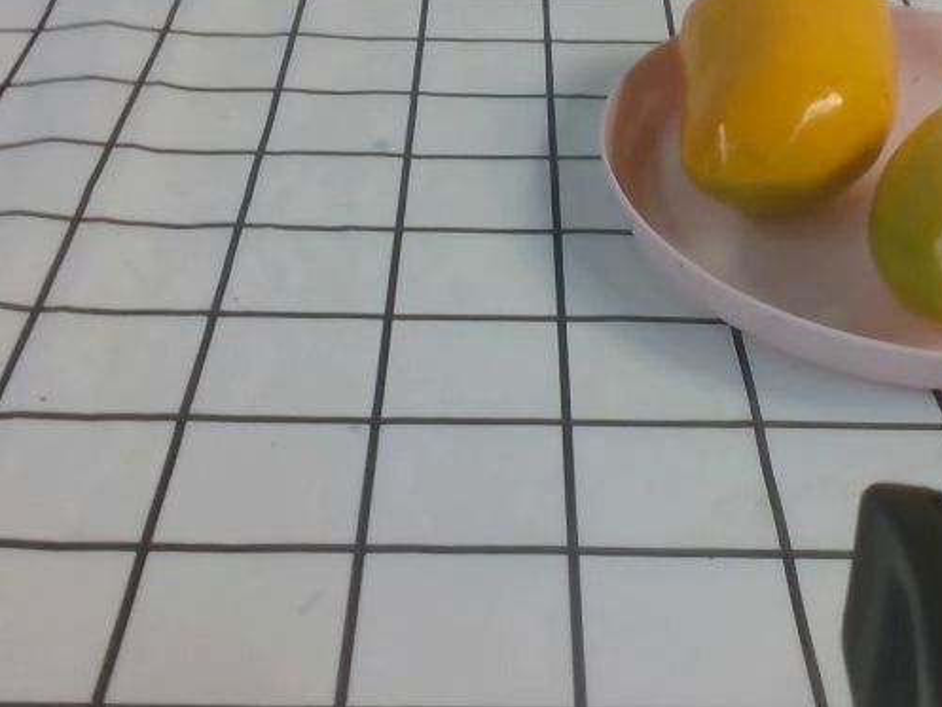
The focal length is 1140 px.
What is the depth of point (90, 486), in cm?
26.7
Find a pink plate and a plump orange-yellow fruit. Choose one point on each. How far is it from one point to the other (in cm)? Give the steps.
Pink plate: at (798, 283), depth ≈ 31.7 cm
Plump orange-yellow fruit: at (789, 65), depth ≈ 30.5 cm
Gap in the image plane ≈ 5.8 cm
Depth gap = 31.7 - 30.5 = 1.2 cm
Total distance = √(gap in the image plane² + depth gap²) = √(5.8² + 1.2²) = 5.9 cm
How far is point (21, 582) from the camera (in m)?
0.247
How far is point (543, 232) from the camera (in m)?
0.339
